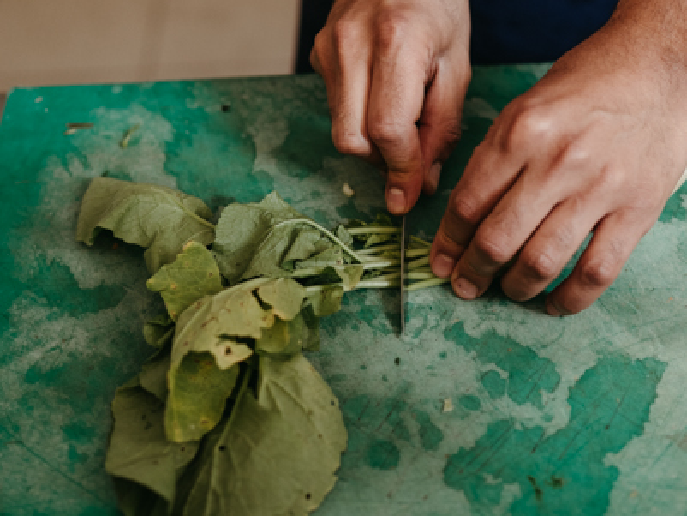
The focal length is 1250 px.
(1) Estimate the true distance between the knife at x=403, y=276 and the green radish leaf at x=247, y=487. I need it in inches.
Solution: About 5.6 inches.
